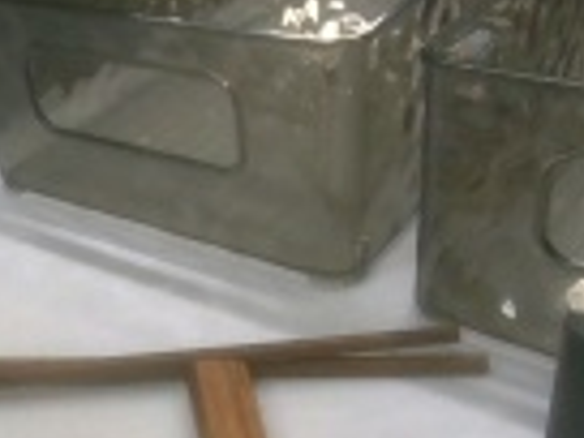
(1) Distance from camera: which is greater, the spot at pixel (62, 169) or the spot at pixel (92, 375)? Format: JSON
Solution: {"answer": "spot at pixel (62, 169)"}
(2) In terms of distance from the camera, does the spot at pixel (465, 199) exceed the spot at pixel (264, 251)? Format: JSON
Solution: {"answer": false}
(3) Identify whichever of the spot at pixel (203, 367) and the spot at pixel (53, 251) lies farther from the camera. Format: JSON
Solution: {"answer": "spot at pixel (53, 251)"}
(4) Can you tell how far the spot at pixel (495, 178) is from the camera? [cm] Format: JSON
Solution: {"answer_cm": 23.5}
